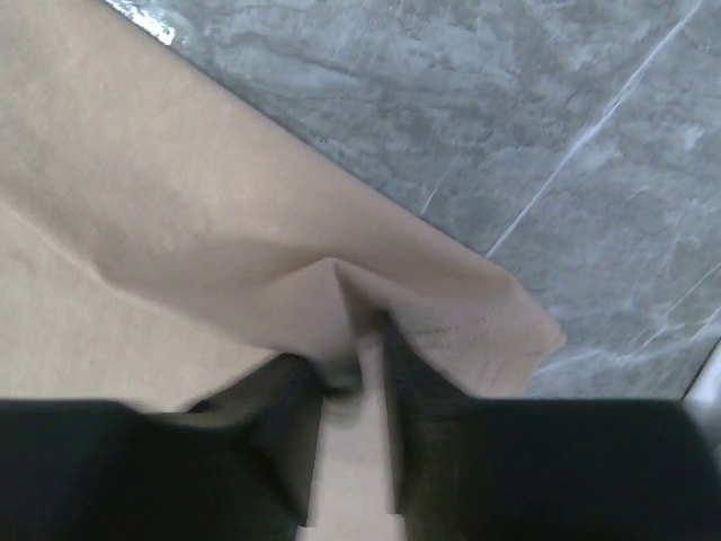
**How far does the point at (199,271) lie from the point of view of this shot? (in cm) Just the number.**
13.2

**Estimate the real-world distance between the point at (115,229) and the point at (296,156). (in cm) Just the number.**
5.4

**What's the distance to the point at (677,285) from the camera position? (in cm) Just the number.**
18.3

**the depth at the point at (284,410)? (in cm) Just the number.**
7.0

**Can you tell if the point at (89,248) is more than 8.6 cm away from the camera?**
Yes

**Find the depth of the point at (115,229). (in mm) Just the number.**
121

